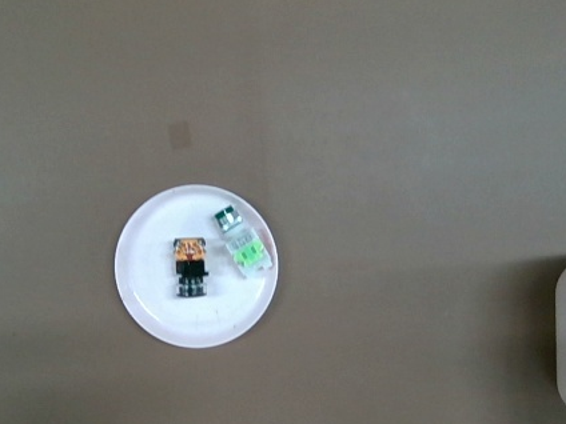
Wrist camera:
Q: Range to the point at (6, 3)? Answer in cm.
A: Somewhere near 57.1 centimetres.
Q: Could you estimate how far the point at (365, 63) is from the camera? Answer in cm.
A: Approximately 62.4 centimetres.
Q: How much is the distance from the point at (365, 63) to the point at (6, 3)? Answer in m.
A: Roughly 0.413 metres.
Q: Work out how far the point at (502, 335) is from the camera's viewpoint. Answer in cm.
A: Depth: 64.0 centimetres.
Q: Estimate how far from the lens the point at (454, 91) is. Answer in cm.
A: Maybe 63.8 centimetres.
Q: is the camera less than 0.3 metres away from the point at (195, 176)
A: No.
